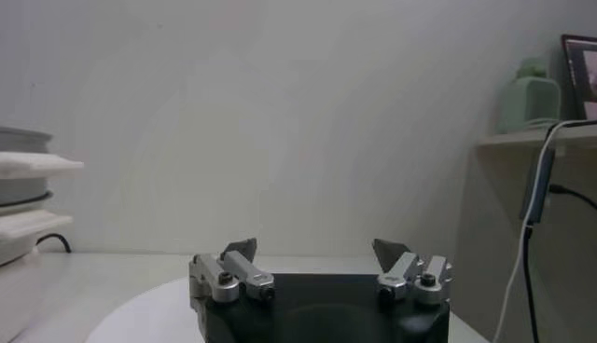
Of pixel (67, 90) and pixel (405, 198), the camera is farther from pixel (405, 198).
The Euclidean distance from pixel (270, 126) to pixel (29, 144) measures 414 mm.
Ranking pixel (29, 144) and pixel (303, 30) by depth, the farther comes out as pixel (303, 30).
